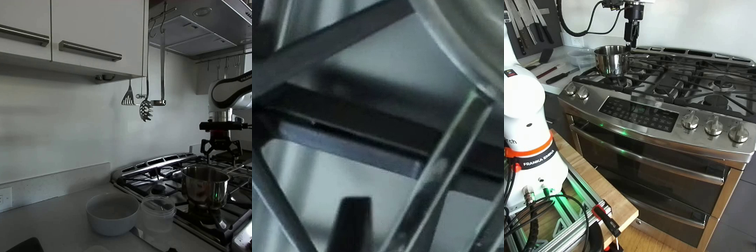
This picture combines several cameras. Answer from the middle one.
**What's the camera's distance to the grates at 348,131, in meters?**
Approximately 0.299 m

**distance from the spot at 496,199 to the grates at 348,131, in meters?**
Approximately 0.076 m

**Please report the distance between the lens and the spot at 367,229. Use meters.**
Approximately 0.139 m

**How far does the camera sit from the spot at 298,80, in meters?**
Approximately 0.322 m

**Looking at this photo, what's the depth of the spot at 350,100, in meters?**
Approximately 0.332 m

